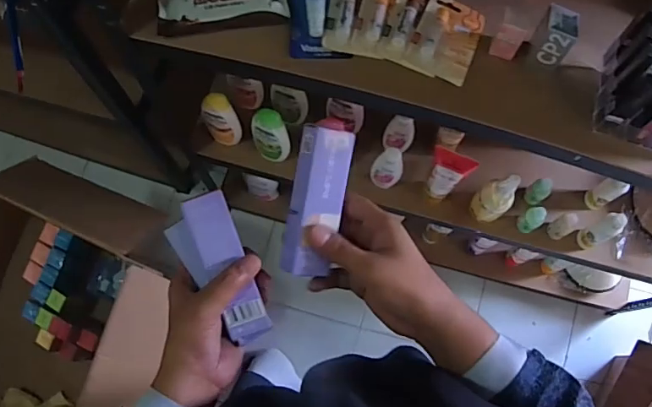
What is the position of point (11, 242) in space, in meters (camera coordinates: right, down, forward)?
(-0.605, 0.082, 0.872)

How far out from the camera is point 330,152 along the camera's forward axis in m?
0.377

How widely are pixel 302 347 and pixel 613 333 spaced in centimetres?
90.4

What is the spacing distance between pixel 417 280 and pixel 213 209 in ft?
0.517

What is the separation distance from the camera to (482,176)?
0.937 metres

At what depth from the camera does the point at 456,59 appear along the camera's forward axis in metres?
0.583

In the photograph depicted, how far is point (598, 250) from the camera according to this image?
962mm

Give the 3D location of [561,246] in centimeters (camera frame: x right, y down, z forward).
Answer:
(47.9, 9.1, 98.0)

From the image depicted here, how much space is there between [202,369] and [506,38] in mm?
466

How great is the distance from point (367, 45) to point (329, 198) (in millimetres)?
270

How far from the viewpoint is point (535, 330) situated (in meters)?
1.354

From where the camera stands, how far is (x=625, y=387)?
3.468 ft

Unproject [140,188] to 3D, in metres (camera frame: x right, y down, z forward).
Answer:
(-0.533, -0.041, 1.435)

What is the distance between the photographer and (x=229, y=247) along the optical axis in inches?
15.15

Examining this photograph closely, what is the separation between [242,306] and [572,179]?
2.612 feet

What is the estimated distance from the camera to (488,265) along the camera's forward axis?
134.0 cm

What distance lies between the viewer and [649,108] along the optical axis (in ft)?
1.610
